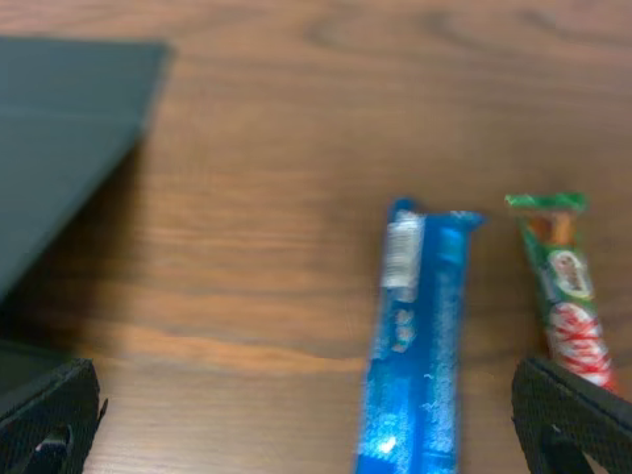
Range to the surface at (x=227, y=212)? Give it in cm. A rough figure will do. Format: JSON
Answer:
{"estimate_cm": 28}
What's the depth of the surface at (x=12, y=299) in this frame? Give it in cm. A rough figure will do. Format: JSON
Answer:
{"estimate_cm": 26}
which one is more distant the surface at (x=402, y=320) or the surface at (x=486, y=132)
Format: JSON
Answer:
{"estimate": "surface at (x=486, y=132)"}
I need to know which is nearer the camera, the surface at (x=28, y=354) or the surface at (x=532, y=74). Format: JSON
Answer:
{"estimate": "surface at (x=28, y=354)"}
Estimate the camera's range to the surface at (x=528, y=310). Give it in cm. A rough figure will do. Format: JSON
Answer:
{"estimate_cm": 25}
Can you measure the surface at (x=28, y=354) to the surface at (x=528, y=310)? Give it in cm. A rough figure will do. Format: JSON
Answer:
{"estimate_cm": 28}
